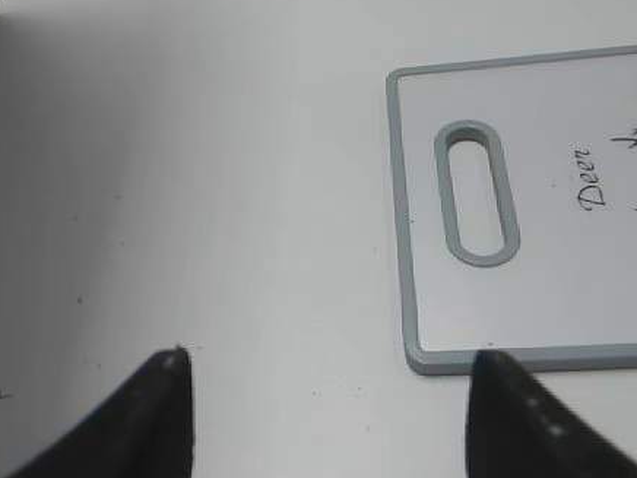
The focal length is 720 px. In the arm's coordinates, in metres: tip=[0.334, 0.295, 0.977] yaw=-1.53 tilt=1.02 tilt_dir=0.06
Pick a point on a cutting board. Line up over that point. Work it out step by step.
Cutting board: pixel (545, 309)
Spot straight below the gripper: below the picture
Error right in the picture ≈ 0.108 m
Error up in the picture ≈ 0.138 m
Picture right, in the arm's axes = (cos(yaw), sin(yaw)) = (cos(-1.53), sin(-1.53)) = (0.041, -0.999)
Picture up, in the arm's axes = (-sin(yaw), cos(yaw)) = (0.999, 0.041)
Move = error right × picture right + error up × picture up = 0.108 × (0.041, -0.999) + 0.138 × (0.999, 0.041) = (0.142, -0.102) m
New position = tip + move = (0.334, 0.295) + (0.142, -0.102) = (0.476, 0.193) m
Length of the move = √(0.142² + (-0.102)²) = 0.175 m
Lined up before moving (within 0.02 m)? 0.175 ≥ 0.02, so no
